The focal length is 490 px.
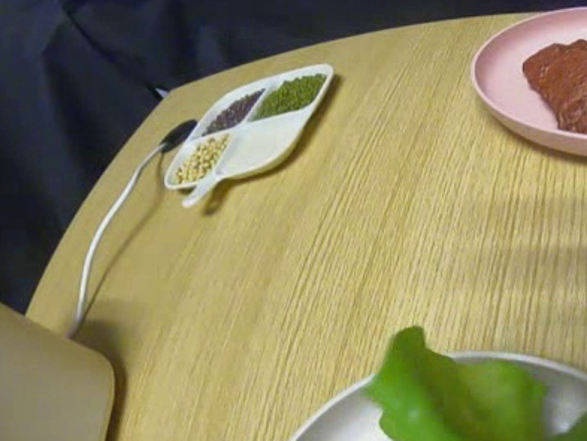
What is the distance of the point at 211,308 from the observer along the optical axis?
0.347 metres

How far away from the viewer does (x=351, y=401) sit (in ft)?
0.670

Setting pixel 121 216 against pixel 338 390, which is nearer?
pixel 338 390

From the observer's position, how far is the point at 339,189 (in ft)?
1.167

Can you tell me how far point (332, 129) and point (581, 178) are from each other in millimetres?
220

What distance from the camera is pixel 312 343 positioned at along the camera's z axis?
276mm

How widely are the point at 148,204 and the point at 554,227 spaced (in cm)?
40.9

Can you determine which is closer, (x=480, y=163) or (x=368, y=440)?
(x=368, y=440)

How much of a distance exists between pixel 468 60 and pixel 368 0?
30.6cm

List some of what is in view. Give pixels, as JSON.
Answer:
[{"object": "leafy greens", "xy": [474, 434]}]

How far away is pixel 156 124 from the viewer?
69.0cm

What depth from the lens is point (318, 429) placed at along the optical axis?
8.05 inches

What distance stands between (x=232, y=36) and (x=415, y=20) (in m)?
0.407

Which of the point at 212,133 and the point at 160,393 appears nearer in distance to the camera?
the point at 160,393

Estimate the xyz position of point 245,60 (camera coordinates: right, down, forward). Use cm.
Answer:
(-12.4, -36.2, 94.1)

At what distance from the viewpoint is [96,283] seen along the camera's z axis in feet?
1.577

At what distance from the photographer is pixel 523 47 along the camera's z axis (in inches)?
14.04

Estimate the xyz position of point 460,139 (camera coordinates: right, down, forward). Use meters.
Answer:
(0.111, -0.067, 0.326)
